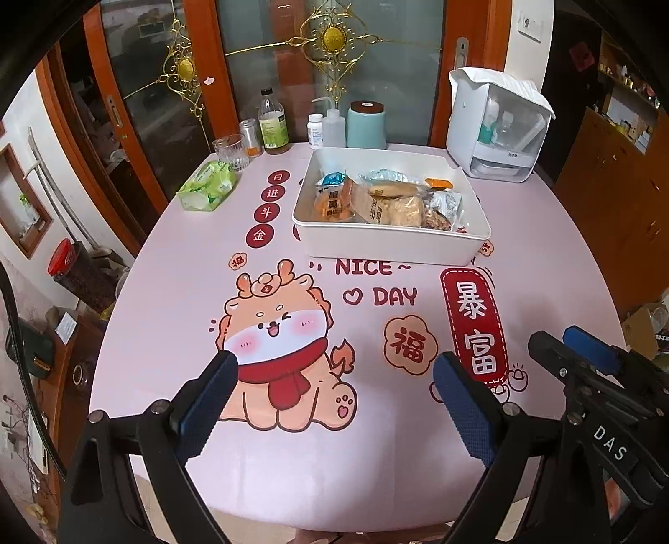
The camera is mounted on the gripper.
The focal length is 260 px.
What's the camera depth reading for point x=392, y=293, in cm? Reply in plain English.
Roughly 40 centimeters from the viewpoint.

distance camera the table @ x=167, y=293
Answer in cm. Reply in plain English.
Looks like 41 centimeters.

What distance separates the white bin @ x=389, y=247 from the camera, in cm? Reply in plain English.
Somewhere near 39 centimeters.

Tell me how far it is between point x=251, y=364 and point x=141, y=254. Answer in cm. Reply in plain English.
It comes to 40 centimeters.

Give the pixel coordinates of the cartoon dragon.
x=276, y=347

